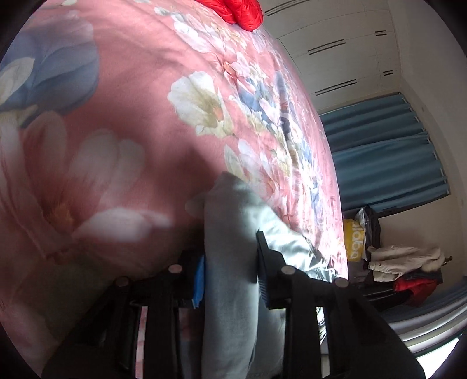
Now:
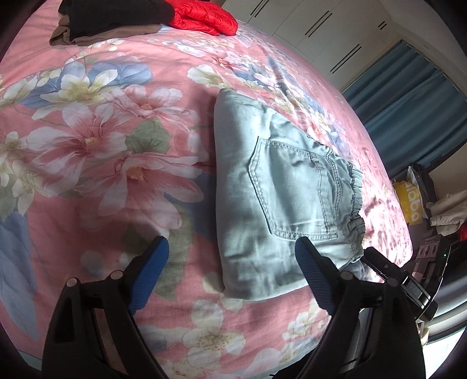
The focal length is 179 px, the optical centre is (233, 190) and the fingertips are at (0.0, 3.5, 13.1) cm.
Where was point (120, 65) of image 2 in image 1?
[47, 45]
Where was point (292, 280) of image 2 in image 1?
out of view
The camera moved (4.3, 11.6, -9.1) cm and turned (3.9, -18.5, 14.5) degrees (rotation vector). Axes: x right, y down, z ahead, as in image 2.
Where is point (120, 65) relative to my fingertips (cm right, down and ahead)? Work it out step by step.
Match in image 1: (47, 45)
Lens distortion: too large to triangulate
Depth by eye ≈ 16.1 cm
Right of the camera ≈ -15.5 cm
Down from the camera ≈ -17.1 cm
Offset = (right, down, depth) − fingertips = (-15.5, -17.1, 16.1) − (0.0, 3.5, 13.1) = (-15.5, -20.6, 3.0) cm
Would the fingertips close on that exact spot? no
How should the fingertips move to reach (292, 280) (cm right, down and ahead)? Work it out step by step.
Match in image 1: out of view, so can't triangulate
Depth by eye ≈ 11.8 cm
Right of the camera ≈ 4.4 cm
Down from the camera ≈ 6.7 cm
Offset = (right, down, depth) − fingertips = (4.4, 6.7, 11.8) − (0.0, 3.5, 13.1) = (4.4, 3.2, -1.3) cm
Would the fingertips close on that exact spot? no
